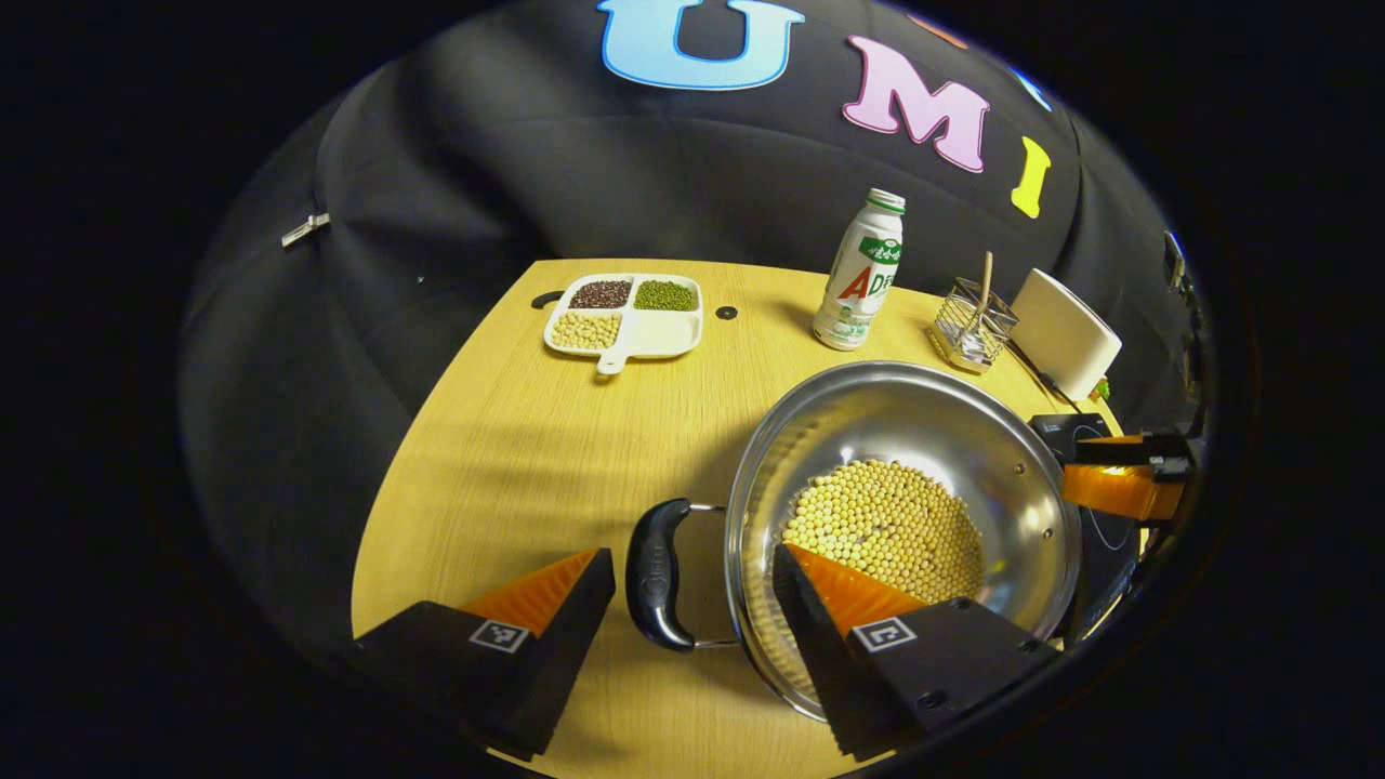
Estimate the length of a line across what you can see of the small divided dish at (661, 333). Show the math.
Physical span ~ 16.5 cm
Edge pixels: (546, 324), (702, 324)
Span in the image = 702 - 546 = 156 px
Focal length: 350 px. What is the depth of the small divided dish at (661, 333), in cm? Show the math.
Distance = focal length * physical span / span in the image = 350 * 16.5 / 156 = 37.0 cm
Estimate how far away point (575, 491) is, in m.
0.223
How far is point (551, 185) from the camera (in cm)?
40.9
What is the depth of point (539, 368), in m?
0.309
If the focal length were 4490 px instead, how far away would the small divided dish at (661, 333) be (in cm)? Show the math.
Distance = focal length * physical span / span in the image = 4490 * 16.5 / 156 = 474.9 cm
